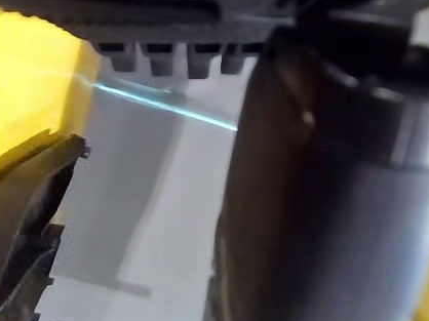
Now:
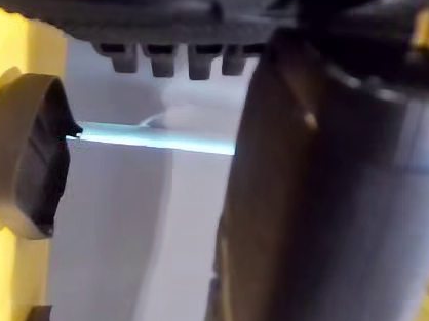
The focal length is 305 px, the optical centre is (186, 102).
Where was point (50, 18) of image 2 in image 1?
on the gripper
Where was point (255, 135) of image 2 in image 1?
on the gripper
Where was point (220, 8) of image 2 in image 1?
on the gripper
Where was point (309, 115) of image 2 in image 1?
on the gripper
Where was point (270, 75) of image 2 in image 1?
on the gripper
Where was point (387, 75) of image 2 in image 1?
on the gripper
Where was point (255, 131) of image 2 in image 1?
on the gripper
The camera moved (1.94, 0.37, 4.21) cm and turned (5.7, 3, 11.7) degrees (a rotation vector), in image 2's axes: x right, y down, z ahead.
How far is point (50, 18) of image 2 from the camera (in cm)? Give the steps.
Same point in image 1: it moves with the camera, so can't triangulate
Depth by eye ≈ 6.2 cm
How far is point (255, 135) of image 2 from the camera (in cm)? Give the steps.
Same point in image 1: it moves with the camera, so can't triangulate
Depth by eye ≈ 6.5 cm
